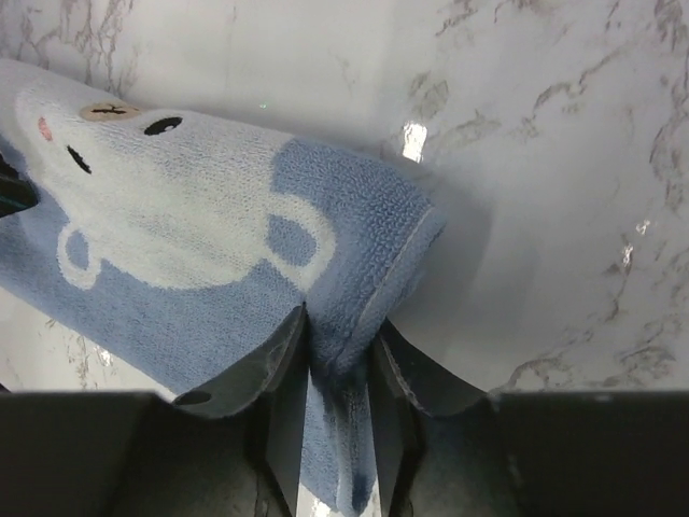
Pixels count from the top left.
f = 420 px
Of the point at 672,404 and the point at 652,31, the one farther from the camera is the point at 652,31.
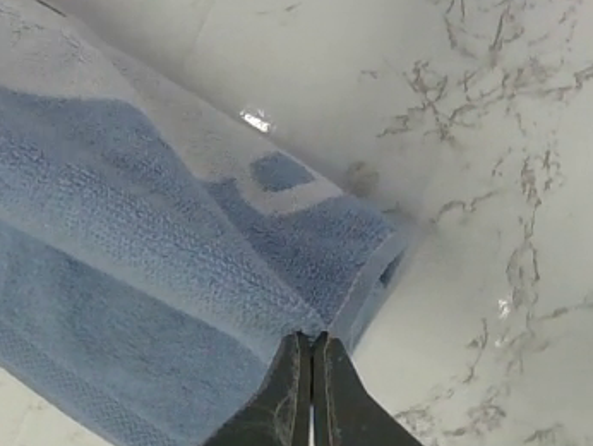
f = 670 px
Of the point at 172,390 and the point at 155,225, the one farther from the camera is the point at 172,390.
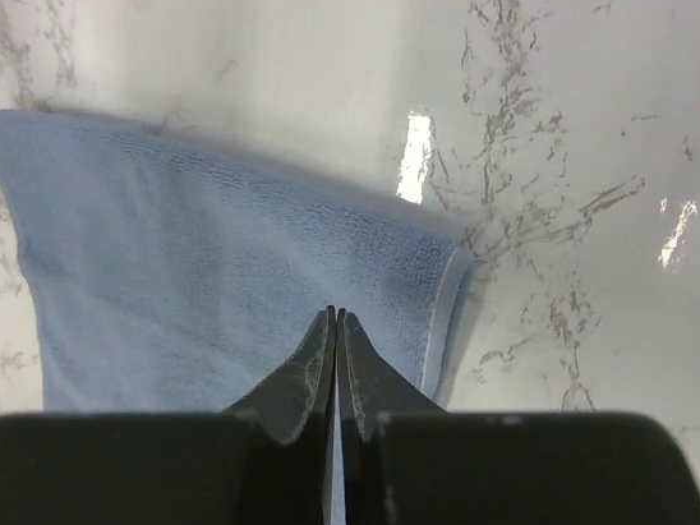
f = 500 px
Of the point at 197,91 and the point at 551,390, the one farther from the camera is the point at 197,91.
